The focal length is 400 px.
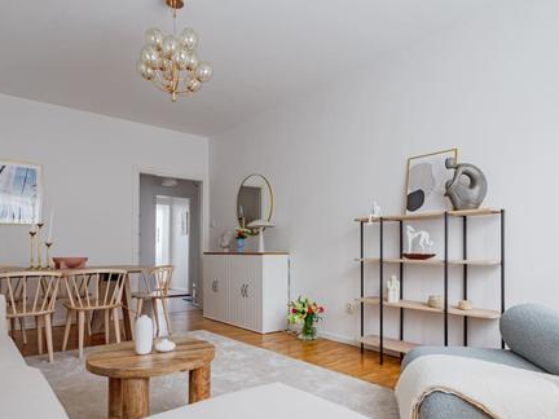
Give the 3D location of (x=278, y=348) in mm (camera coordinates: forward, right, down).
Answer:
(3698, -1, 1309)

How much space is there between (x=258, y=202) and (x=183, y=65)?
2677 millimetres

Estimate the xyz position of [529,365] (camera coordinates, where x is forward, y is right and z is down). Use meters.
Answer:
(1.92, 1.26, 0.78)

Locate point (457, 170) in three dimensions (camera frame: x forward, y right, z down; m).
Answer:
(2.95, 1.33, -0.29)

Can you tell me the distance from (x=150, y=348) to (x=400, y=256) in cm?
229

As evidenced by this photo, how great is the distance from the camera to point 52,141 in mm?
5071

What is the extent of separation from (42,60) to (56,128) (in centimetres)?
136

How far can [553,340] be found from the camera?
5.87 ft

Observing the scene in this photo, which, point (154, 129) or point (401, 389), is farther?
point (154, 129)

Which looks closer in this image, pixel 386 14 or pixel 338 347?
pixel 386 14

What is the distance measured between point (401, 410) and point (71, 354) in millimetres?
2879

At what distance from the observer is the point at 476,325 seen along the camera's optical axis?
2.92m

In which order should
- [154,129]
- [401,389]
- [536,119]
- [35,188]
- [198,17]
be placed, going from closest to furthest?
[401,389], [536,119], [198,17], [35,188], [154,129]

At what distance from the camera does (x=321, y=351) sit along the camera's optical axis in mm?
3614

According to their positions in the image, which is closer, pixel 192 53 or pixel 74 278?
pixel 192 53

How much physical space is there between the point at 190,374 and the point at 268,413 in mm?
949

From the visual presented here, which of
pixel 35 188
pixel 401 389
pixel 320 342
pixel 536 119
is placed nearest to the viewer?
pixel 401 389

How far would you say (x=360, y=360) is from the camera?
3301 millimetres

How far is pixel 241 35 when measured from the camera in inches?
137

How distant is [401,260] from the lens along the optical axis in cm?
316

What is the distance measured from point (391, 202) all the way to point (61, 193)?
398cm

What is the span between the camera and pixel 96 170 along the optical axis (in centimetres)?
536

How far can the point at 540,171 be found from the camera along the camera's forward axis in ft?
8.76
